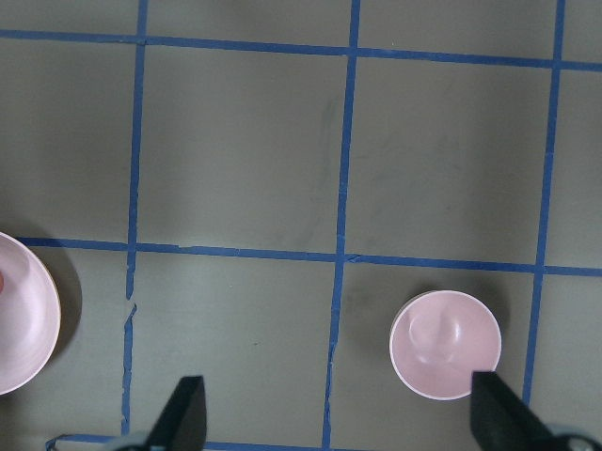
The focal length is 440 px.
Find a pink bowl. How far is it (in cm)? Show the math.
Pixel: (446, 337)
Edges: (389, 345), (500, 345)
Apparent span = 500 − 389 = 111 px
Physical span ≈ 12.1 cm
Distance = focal length × physical span ÷ apparent span = 440 × 12.1 ÷ 111 = 48.0 cm
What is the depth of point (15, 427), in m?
0.524
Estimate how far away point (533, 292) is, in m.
0.516
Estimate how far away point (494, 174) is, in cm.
50.8
